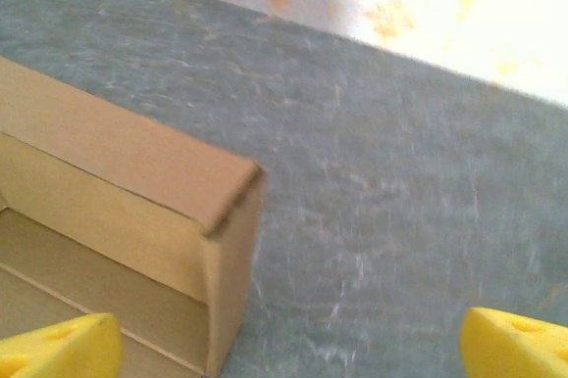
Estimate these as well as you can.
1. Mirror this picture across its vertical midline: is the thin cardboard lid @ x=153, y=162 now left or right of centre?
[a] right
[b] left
a
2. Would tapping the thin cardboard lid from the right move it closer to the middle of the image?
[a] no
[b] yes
a
